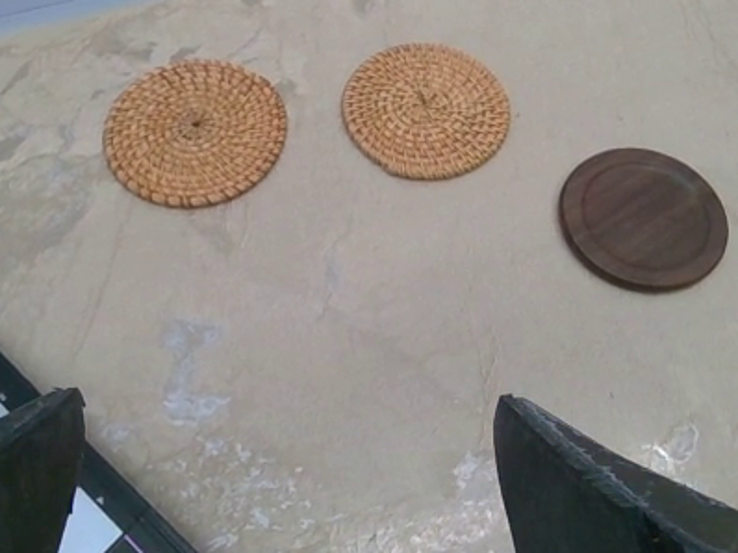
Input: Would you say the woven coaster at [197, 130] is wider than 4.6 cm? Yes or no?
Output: yes
